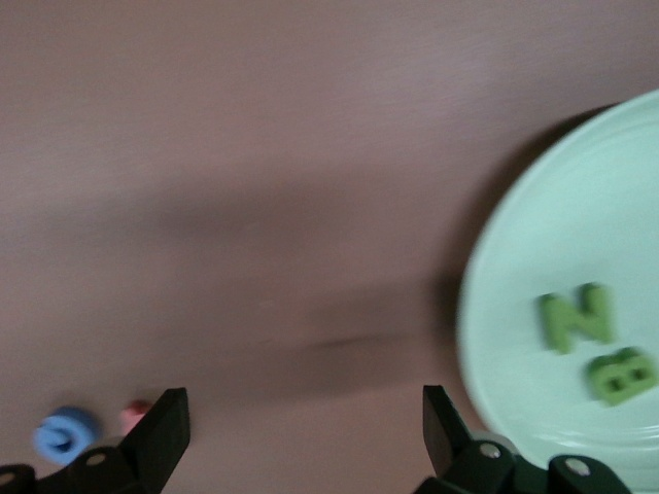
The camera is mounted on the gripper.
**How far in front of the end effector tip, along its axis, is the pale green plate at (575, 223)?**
Around 1.3 inches

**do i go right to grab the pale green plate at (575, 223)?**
Yep

